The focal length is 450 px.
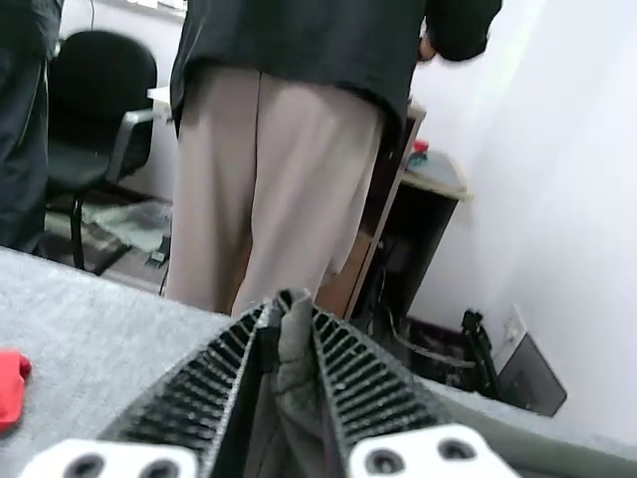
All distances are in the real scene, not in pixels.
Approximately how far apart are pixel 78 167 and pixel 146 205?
0.59 m

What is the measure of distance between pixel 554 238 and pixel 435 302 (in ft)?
1.67

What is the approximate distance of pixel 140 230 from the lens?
6.165ft

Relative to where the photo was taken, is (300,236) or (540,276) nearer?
(300,236)

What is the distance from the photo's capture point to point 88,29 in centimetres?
171.2

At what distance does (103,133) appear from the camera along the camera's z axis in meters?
1.78

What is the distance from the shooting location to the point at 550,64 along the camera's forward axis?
125.3 cm

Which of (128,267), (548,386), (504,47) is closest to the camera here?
(548,386)

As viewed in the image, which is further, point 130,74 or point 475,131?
point 130,74

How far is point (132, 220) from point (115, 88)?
540mm

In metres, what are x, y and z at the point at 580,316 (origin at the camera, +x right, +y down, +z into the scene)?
(0.645, 0.194, 1.070)

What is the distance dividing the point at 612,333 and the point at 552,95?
647mm

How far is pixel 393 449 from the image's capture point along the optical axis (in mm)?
74

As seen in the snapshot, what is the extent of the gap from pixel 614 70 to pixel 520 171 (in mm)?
369

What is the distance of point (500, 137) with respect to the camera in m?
1.45

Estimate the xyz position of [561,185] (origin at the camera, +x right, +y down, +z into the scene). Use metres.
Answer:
(0.655, -0.123, 1.168)

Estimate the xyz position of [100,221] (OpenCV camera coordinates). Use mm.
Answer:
(-858, -50, 1890)

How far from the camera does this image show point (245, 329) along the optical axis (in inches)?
4.50

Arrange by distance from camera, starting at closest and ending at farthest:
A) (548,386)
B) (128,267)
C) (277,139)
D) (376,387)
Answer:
(376,387), (277,139), (548,386), (128,267)

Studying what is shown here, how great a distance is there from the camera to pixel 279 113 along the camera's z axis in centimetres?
63.7

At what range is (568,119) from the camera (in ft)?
3.82

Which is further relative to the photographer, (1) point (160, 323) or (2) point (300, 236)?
(2) point (300, 236)

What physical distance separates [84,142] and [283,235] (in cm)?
132.3
